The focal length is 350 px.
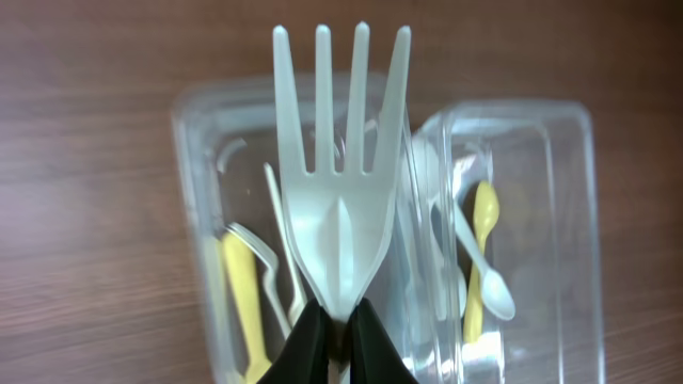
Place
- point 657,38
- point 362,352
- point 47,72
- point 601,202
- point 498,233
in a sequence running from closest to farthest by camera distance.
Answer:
point 362,352, point 47,72, point 498,233, point 601,202, point 657,38

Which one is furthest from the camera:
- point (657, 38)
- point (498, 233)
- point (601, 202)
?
point (657, 38)

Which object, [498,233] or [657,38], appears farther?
[657,38]

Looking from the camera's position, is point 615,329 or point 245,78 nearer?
point 245,78

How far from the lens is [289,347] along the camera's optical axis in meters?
0.07

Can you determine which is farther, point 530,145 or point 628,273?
point 628,273

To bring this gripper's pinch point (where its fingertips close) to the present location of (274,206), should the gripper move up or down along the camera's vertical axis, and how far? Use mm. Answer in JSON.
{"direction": "up", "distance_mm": 23}

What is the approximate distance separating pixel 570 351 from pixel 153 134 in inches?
18.71

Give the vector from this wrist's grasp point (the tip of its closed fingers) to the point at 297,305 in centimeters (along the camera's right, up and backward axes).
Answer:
(-3.7, -6.2, -19.7)

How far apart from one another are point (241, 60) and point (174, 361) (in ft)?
0.80

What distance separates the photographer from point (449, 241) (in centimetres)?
33.0

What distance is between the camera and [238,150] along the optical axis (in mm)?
279

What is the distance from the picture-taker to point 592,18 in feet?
1.31

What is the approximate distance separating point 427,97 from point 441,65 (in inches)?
1.44

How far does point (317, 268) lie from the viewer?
9.0 centimetres

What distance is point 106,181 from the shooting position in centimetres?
25.1

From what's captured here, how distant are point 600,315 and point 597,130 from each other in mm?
216

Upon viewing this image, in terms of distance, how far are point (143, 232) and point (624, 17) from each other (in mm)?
569

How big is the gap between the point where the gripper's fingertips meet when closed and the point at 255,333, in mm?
211

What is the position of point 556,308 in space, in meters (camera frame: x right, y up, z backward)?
(0.238, -0.128, -0.381)

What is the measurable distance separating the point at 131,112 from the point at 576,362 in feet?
1.68

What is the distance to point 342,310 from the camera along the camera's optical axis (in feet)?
0.29

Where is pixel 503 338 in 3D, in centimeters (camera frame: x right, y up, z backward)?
(16.8, -15.2, -35.8)

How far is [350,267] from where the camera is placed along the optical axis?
90mm

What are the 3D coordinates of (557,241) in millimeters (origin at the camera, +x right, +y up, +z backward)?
(239, -54, -381)

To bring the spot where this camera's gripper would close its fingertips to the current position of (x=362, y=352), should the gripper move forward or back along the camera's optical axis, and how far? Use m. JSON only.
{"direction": "back", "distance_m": 0.031}

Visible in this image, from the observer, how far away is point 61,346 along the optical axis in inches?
9.55
